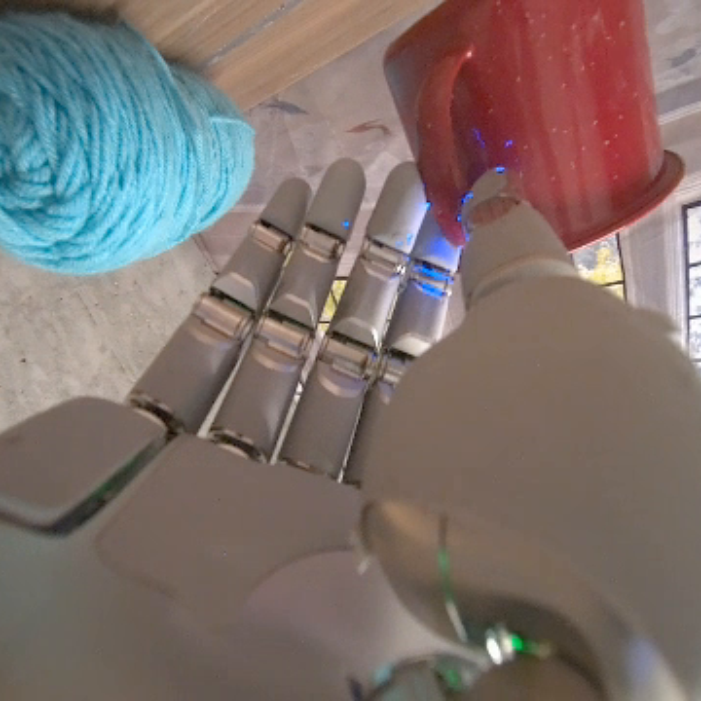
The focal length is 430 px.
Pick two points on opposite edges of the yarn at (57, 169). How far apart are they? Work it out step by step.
Real size: about 11.3 cm
Edge pixels: (1, 248), (148, 42)
Apparent size = sqrt((148 - 1)^2 + (248 - 42)^2) = 253 px
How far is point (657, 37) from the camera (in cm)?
44.9
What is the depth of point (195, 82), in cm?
30.3
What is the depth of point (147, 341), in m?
0.696
